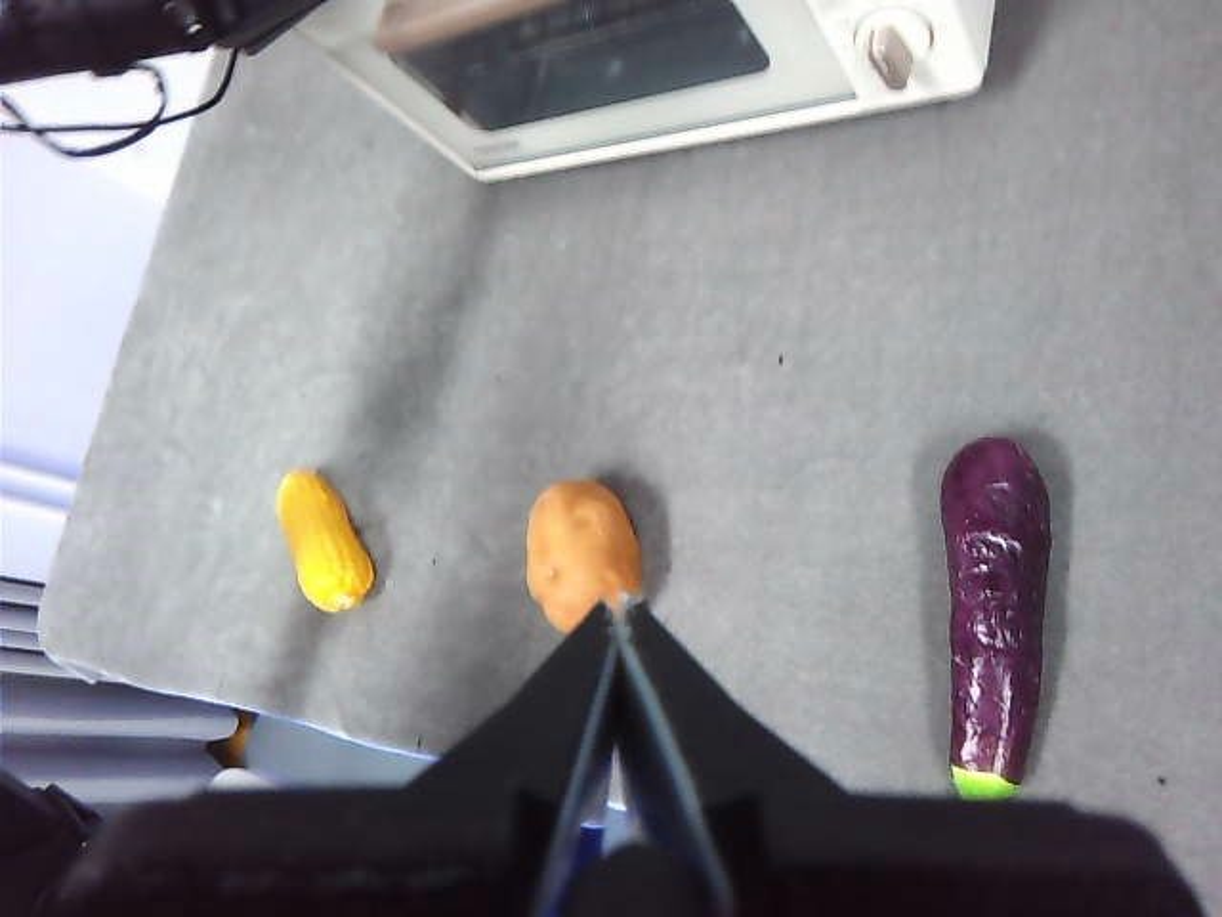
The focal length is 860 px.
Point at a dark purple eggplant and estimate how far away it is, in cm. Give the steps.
Position in the image: (995, 495)
Opposite edges: (951, 619), (1042, 616)
Apparent span = √((1042 − 951)² + (619 − 616)²) = 91 px
Actual span ≈ 3.8 cm
Distance from the camera = focal length × actual span ÷ apparent span = 860 × 3.8 ÷ 91 = 35.9 cm
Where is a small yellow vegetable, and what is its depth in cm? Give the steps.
Position in the image: (333, 562)
Opposite edges: (290, 550), (353, 529)
Apparent span = √((353 − 290)² + (550 − 529)²) = 66 px
Actual span ≈ 4.6 cm
Distance from the camera = focal length × actual span ÷ apparent span = 860 × 4.6 ÷ 66 = 59.9 cm
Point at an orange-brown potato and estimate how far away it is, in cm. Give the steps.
Position in the image: (583, 549)
Opposite edges: (527, 576), (630, 522)
Apparent span = √((630 − 527)² + (576 − 522)²) = 116 px
Actual span ≈ 6.5 cm
Distance from the camera = focal length × actual span ÷ apparent span = 860 × 6.5 ÷ 116 = 48.2 cm
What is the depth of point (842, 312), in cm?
48.3
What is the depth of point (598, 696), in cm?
10.0
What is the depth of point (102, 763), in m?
1.590
